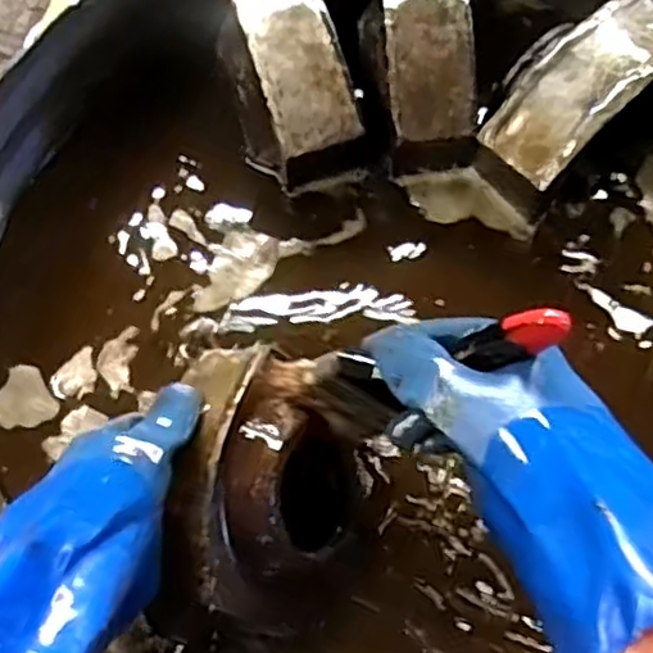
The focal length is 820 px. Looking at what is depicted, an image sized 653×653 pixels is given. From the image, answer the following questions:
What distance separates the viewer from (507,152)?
21.33 inches

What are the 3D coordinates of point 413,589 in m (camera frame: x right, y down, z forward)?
(0.054, 0.162, 0.501)

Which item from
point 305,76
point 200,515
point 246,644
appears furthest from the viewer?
point 305,76

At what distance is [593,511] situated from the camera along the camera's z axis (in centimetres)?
33.5

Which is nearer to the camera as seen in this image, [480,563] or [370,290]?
[480,563]

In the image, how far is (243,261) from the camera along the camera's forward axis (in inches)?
22.83

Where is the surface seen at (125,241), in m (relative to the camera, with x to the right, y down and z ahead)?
(-0.139, -0.058, 0.577)

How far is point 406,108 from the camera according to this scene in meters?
0.554

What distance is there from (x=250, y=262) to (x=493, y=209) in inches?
6.94

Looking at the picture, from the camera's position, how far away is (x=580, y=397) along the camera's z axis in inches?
15.29

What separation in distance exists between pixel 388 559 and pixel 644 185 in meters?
0.324

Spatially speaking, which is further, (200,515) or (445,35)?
(445,35)

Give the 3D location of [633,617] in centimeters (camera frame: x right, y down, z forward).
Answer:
(11.7, 11.1, 30.6)

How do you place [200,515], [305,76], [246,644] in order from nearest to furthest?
1. [200,515]
2. [246,644]
3. [305,76]

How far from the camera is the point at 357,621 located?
0.496 metres

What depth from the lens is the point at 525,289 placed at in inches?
22.29

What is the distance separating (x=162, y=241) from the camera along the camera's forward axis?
0.582 meters

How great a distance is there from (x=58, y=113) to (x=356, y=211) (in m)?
0.227

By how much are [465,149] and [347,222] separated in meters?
0.099

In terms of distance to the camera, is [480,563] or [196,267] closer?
[480,563]

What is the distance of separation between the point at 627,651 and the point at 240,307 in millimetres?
340

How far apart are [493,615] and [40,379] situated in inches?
12.86

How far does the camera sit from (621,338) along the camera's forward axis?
0.550 m
